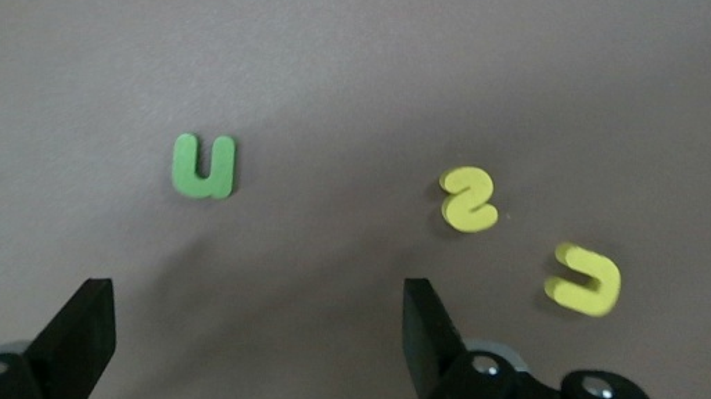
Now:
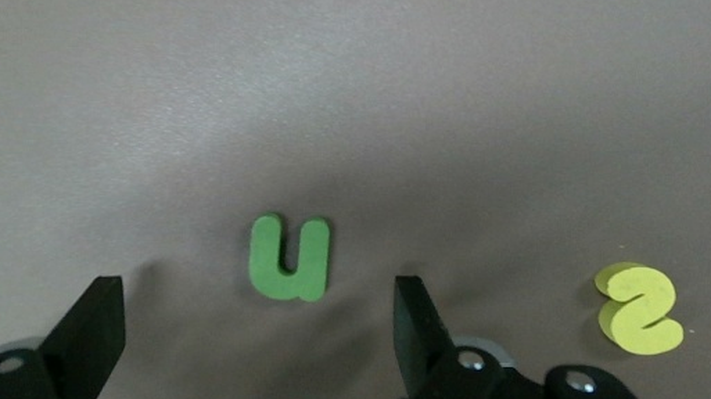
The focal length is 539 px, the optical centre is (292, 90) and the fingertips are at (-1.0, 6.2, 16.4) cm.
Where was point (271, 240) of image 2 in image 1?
[189, 153]
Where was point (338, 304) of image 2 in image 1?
[243, 203]
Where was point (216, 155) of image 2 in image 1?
[148, 89]
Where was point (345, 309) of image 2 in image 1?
[249, 208]
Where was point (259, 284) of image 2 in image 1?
[180, 186]
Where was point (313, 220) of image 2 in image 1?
[222, 137]
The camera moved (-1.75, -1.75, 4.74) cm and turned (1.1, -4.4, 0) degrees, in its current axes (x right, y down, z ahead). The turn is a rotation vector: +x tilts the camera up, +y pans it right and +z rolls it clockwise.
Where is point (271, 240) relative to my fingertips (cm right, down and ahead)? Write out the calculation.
In image 1: (189, 153)
Lens distortion: small
Corrected for the turn = (189, 153) rotated by (-1.1, 4.4, 0) degrees = (231, 163)
Disparity in y = 163 - 240 = -77 px
Pixels from centre = 163 - 90 = 73 px
Depth = (focal length × move down - pixels from centre × move ahead) / disparity = (539 × (-1.75) - 73 × 4.74) / (-77) = (-943.25 - 346.02) / (-77) = -1289.27 / (-77) = 16.7 cm
Right of the camera = (x - centre x) × depth / focal length = (271 - 292) × 16.7 / 539 = -0.7 cm
Down from the camera = (y - centre y) × depth / focal length = (240 - 90) × 16.7 / 539 = 4.6 cm
Offset = (right, down, depth) - fingertips = (-0.7, 4.6, 16.7) - (-1.0, 6.2, 16.4) = (0.3, -1.6, 0.3) cm
Between the fingers? maybe
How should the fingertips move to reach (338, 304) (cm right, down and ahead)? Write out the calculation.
In image 1: (243, 203)
Lens distortion: small
Corrected for the turn = (243, 203) rotated by (-1.1, 4.4, 0) degrees = (284, 213)
Disparity in y = 213 - 304 = -91 px
Pixels from centre = 213 - 90 = 123 px
Depth = (focal length × move down - pixels from centre × move ahead) / disparity = (539 × (-1.75) - 123 × 4.74) / (-91) = (-943.25 - 583.02) / (-91) = -1526.27 / (-91) = 16.8 cm
Right of the camera = (x - centre x) × depth / focal length = (338 - 292) × 16.8 / 539 = 1.4 cm
Down from the camera = (y - centre y) × depth / focal length = (304 - 90) × 16.8 / 539 = 6.7 cm
Offset = (right, down, depth) - fingertips = (1.4, 6.7, 16.8) - (-1.0, 6.2, 16.4) = (2.4, 0.5, 0.4) cm
Between the fingers? maybe
